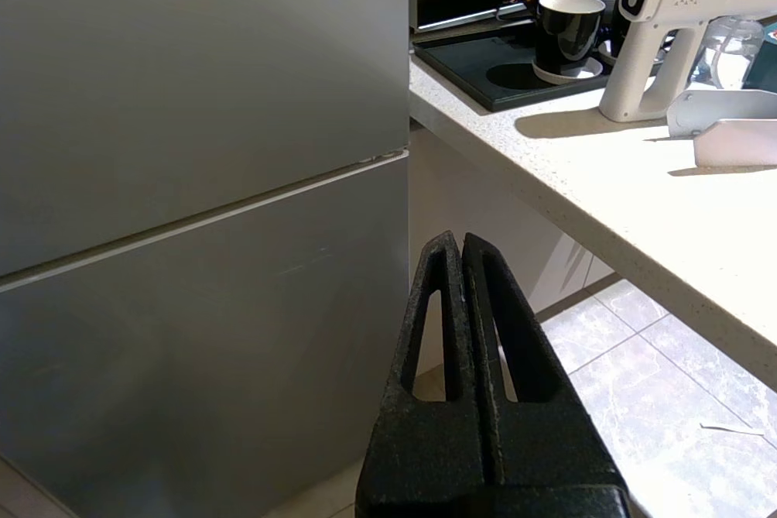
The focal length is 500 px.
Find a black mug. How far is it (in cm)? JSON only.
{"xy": [568, 13], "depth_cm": 67.2}
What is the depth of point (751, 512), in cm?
114.3
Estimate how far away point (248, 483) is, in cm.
98.8
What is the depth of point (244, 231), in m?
0.641
